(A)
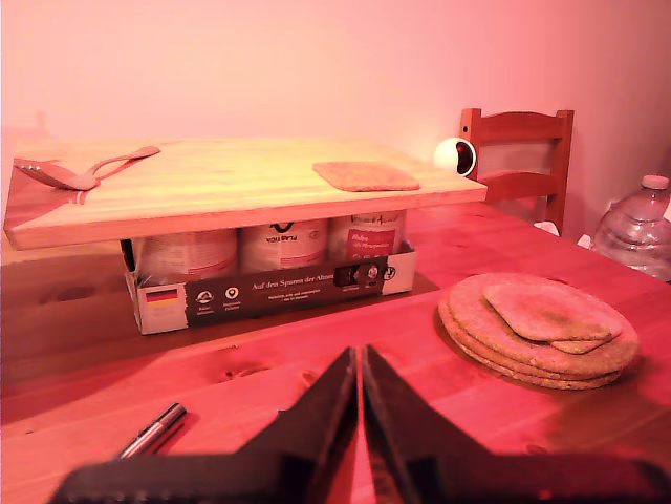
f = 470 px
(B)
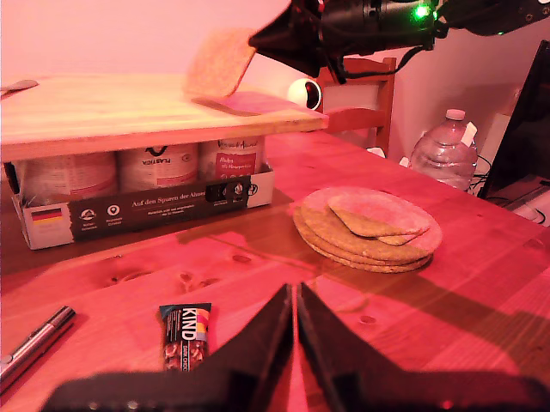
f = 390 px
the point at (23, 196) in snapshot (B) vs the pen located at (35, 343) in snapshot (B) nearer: the pen located at (35, 343) in snapshot (B)
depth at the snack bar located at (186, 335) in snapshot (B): 0.32 m
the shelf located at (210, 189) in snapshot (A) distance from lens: 0.45 m
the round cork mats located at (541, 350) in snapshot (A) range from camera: 0.44 m
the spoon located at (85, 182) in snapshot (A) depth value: 0.42 m
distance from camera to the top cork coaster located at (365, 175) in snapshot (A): 0.53 m
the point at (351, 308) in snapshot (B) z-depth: 0.40 m
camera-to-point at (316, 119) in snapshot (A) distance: 0.84 m
